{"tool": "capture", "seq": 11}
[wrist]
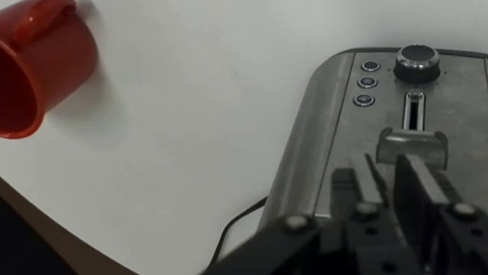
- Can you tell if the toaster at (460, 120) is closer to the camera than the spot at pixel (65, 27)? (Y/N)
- Y
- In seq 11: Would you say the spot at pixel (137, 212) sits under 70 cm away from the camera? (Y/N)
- Y
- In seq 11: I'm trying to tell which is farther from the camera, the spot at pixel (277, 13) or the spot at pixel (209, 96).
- the spot at pixel (209, 96)
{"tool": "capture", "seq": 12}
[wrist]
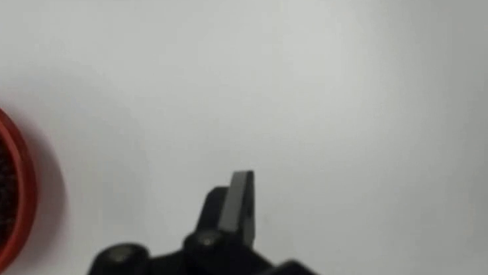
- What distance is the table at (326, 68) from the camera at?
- approximately 39.6 cm
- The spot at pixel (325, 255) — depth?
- approximately 40.7 cm
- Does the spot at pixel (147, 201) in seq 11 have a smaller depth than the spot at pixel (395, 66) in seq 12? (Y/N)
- N
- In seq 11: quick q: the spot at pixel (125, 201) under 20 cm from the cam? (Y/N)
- N
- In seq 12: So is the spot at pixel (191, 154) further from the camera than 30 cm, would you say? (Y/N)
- Y
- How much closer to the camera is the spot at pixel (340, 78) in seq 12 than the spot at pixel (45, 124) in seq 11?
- 11.2 cm
